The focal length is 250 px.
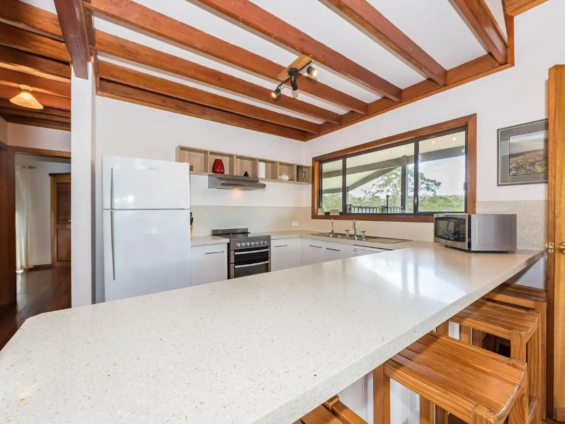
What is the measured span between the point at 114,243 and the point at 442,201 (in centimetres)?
335

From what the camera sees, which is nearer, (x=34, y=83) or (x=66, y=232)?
(x=34, y=83)

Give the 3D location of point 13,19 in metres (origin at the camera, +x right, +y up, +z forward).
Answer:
(-1.86, 1.34, 1.79)

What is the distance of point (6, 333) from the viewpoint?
271 cm

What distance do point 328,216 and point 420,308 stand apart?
11.2 feet

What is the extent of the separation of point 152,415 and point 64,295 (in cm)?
466

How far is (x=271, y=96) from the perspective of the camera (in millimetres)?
3051

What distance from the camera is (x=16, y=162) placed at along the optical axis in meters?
5.39

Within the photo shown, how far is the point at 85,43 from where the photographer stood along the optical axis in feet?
6.50

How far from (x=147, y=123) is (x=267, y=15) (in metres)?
2.13

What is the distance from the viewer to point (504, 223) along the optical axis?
74.0 inches

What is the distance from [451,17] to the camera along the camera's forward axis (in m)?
1.94

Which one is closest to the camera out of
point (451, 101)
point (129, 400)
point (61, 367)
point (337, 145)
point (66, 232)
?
point (129, 400)

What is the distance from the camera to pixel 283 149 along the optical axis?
4.37m

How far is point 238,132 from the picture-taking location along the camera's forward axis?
390 cm

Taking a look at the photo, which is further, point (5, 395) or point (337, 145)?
point (337, 145)

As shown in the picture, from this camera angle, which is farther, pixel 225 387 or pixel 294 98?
pixel 294 98

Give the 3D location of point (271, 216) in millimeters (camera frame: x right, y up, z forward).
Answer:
(-180, -68, 4267)

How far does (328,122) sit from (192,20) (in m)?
2.52

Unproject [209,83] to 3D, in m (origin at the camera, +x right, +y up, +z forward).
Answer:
(-0.75, 1.33, 2.62)

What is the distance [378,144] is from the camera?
3.33 meters

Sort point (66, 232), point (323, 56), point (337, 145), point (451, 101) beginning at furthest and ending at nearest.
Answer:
point (66, 232) > point (337, 145) > point (451, 101) > point (323, 56)

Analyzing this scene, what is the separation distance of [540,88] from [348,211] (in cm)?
242
